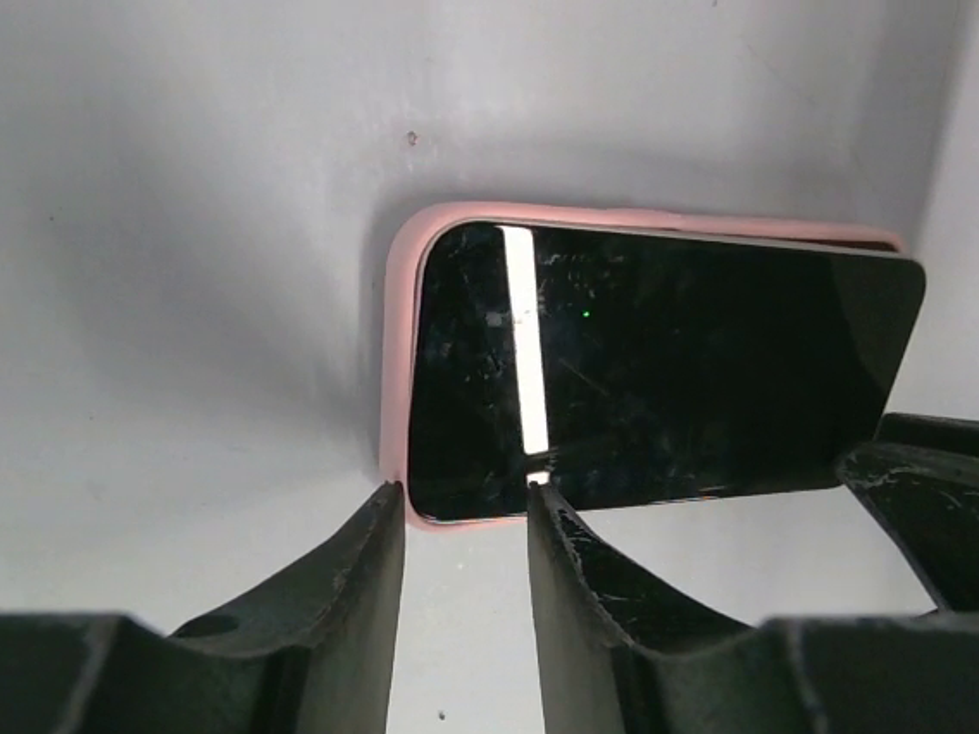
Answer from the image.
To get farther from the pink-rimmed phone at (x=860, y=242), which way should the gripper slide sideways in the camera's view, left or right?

left

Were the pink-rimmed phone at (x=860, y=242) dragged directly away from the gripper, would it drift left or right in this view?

right

